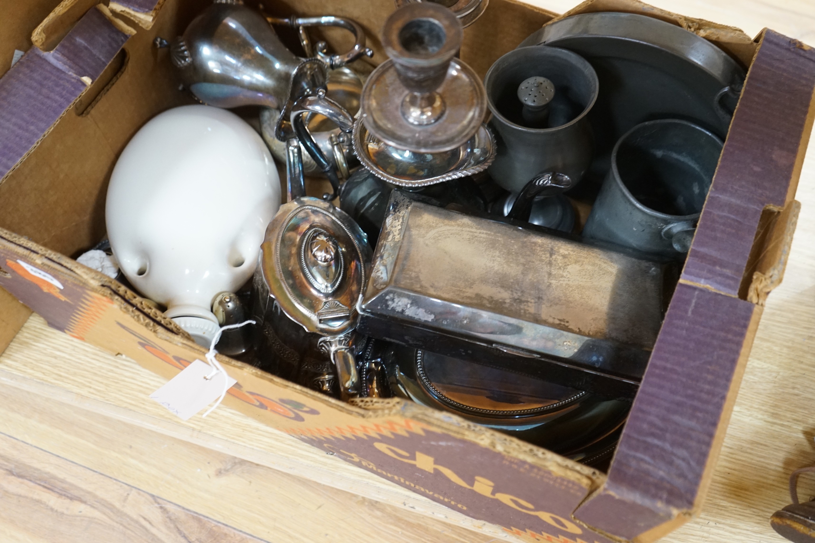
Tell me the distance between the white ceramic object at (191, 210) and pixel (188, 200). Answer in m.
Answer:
The actual distance between the white ceramic object at (191, 210) and pixel (188, 200) is close to 0.008m.
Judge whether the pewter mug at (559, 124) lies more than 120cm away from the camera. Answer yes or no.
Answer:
No
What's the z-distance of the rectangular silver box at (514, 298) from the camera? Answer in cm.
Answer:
The camera sees the rectangular silver box at (514, 298) at a depth of 55.4cm.
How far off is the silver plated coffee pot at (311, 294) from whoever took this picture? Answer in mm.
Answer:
From where the picture was taken, the silver plated coffee pot at (311, 294) is about 582mm away.
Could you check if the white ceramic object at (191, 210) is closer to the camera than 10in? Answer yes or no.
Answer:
No
